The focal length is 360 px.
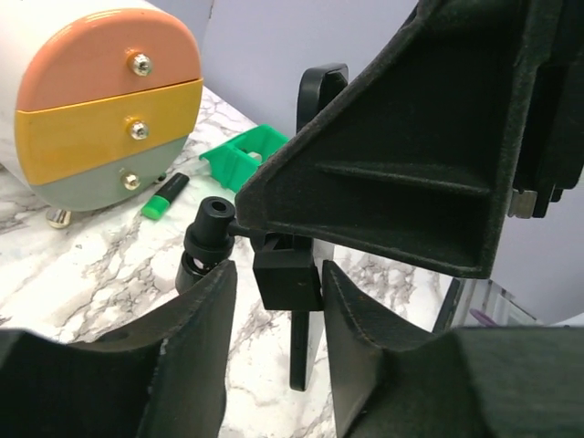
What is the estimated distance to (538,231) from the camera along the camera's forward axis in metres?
0.605

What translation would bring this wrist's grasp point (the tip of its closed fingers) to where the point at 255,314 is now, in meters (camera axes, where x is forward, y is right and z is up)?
(0.303, -0.043, -0.096)

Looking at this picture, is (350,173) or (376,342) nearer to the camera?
(376,342)

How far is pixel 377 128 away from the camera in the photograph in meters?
0.096

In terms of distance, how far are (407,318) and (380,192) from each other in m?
0.494

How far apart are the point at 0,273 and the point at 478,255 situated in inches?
17.87

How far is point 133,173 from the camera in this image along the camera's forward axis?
0.447 m

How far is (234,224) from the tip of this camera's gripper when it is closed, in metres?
0.048

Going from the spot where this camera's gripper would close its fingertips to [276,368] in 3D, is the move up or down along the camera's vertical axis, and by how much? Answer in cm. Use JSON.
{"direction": "down", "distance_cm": 14.8}

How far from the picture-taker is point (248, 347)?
1.371 ft

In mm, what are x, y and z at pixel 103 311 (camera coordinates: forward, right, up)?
(383, -207, -95)

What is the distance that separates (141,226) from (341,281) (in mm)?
425

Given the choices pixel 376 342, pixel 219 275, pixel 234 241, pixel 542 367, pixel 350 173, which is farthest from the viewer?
pixel 234 241

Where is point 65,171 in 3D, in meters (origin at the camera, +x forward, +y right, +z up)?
(0.362, -0.235, 0.054)

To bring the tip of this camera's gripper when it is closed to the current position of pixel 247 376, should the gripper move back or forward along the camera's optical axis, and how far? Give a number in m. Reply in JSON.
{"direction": "forward", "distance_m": 0.244}

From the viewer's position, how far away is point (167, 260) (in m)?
0.458

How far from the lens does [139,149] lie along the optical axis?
16.90 inches

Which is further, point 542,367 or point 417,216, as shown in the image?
point 417,216

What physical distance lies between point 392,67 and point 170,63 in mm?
376

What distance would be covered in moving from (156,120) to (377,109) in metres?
0.392

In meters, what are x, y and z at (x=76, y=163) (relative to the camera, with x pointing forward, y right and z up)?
(0.367, -0.227, 0.062)

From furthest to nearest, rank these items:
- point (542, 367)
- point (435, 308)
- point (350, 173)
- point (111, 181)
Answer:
point (435, 308) > point (111, 181) > point (350, 173) > point (542, 367)

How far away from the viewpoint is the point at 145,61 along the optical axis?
34.9cm

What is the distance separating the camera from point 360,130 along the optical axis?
0.320 ft

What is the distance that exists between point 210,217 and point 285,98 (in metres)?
0.637

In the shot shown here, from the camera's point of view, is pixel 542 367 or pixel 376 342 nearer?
pixel 542 367

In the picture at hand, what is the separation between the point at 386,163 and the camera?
9.9 centimetres
